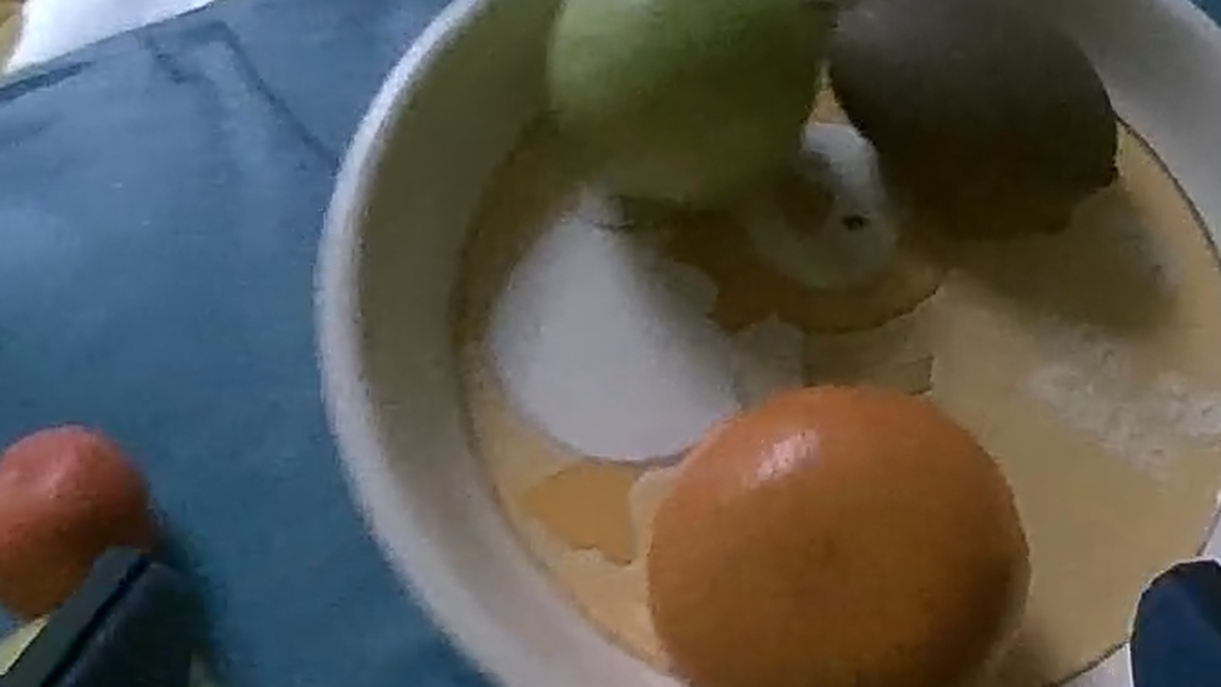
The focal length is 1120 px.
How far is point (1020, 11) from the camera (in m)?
0.220
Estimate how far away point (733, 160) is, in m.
0.210
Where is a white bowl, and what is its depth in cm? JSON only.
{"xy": [456, 102], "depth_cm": 22.0}
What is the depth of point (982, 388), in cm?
21.2
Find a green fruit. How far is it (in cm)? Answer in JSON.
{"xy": [678, 62], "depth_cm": 20.2}
